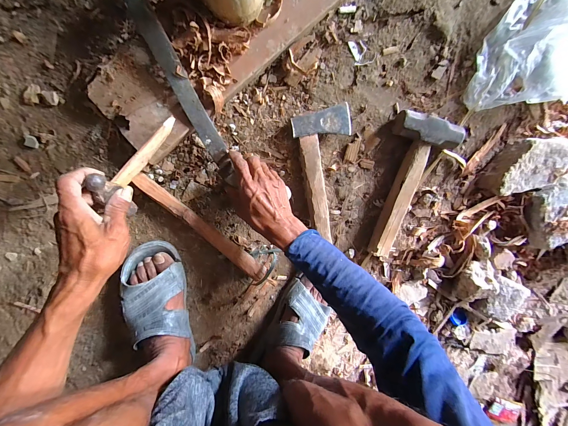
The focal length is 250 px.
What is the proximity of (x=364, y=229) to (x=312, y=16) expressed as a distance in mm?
387

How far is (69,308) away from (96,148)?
0.27 meters

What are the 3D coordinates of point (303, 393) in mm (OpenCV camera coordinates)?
(21, 192, 261)

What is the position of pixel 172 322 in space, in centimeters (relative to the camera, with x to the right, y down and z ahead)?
(-18.7, 18.3, 41.1)

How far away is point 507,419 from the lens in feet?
2.21

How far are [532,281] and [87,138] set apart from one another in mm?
1027

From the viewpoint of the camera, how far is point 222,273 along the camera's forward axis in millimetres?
473

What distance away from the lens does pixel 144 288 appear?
417mm

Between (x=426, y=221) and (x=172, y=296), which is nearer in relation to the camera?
(x=172, y=296)

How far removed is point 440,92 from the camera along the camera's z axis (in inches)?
18.06

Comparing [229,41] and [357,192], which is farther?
[357,192]

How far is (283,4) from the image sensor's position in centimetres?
37.1

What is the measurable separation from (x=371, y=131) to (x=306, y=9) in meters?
0.22

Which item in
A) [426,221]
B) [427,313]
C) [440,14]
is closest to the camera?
[440,14]

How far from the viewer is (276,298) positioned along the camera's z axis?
20.45 inches

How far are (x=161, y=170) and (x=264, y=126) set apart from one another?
7.68 inches

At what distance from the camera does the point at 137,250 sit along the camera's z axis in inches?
16.47

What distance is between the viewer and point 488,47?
435mm

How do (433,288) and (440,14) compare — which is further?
(433,288)

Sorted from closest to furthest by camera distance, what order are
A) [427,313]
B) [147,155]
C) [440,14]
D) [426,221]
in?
[147,155] → [440,14] → [426,221] → [427,313]

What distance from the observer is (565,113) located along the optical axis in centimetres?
49.8

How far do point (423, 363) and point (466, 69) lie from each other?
19.70 inches

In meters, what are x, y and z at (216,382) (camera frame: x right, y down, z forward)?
(-0.103, 0.257, 0.372)
